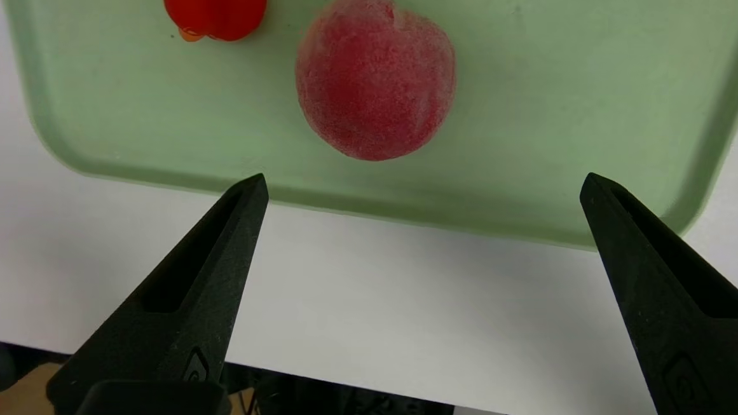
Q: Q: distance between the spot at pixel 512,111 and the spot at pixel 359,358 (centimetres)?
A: It's about 19.3 cm.
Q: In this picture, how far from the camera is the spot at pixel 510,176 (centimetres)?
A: It's roughly 22.5 cm from the lens.
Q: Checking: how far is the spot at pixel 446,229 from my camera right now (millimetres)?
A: I'd say 243 mm.
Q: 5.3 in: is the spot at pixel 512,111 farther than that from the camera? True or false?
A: true
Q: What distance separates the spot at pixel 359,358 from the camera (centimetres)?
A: The spot at pixel 359,358 sits about 29.1 cm away.
